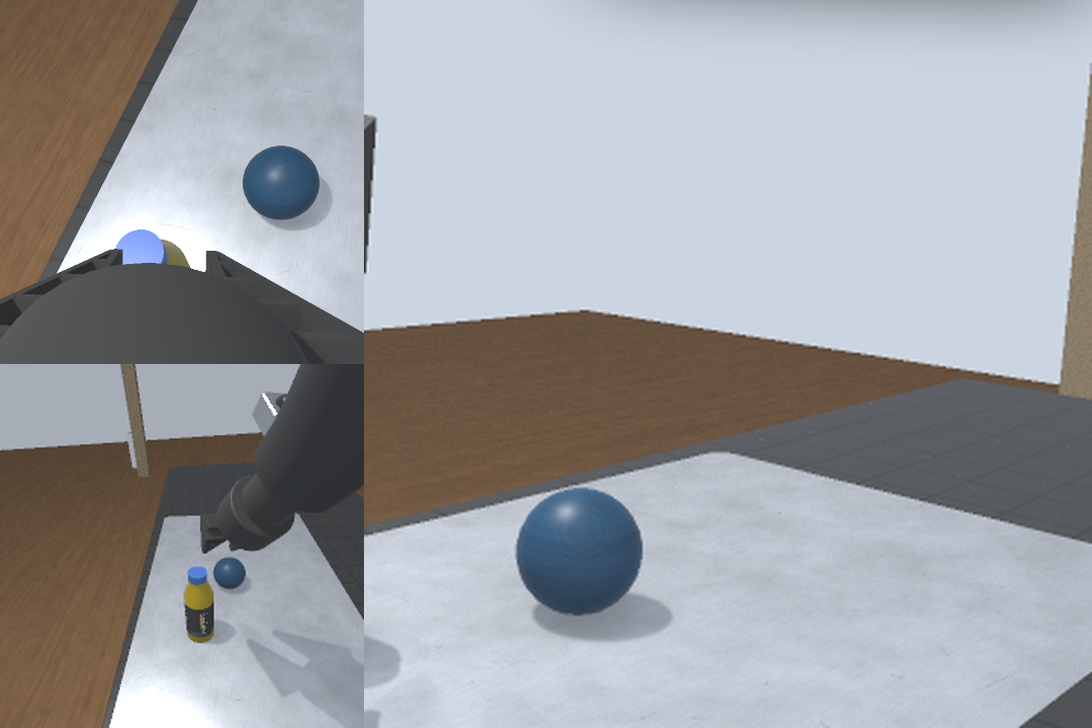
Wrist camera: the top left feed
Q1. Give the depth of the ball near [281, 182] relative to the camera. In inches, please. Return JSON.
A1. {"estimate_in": 12.3}

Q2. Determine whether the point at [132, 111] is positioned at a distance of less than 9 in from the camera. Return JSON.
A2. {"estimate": false}

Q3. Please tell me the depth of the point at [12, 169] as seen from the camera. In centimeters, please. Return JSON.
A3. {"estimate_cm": 125.0}

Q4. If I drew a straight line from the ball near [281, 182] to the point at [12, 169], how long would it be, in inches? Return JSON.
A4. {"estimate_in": 44.9}

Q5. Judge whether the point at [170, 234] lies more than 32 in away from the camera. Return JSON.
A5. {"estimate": false}

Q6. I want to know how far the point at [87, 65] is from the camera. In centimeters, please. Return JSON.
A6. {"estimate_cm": 143.6}

